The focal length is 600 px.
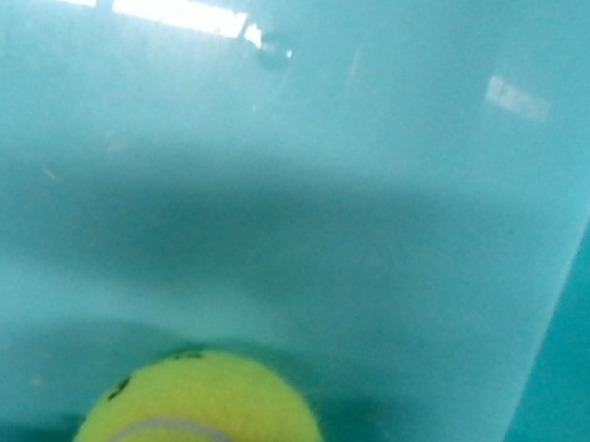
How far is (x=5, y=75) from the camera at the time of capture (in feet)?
0.515

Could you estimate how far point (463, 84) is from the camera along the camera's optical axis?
0.184 metres

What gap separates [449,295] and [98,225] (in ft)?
0.365

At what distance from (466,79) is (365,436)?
11.8cm

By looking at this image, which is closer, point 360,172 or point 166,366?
point 166,366

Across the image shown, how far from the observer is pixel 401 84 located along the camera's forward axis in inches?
7.08

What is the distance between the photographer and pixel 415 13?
177mm

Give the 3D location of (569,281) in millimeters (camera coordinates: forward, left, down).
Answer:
(203, -89, 20)

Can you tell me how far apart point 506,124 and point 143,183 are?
110mm

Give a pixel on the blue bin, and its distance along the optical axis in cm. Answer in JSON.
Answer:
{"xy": [205, 123], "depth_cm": 17.0}

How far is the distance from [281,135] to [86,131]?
0.055 metres

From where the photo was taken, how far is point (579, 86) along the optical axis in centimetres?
19.1

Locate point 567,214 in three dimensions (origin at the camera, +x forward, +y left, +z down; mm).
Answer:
(199, -86, -2)

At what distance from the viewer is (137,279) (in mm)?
174

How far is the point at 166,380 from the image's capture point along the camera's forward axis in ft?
0.499

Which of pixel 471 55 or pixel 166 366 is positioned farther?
pixel 471 55

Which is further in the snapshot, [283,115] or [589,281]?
[589,281]

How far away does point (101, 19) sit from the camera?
16.0 centimetres
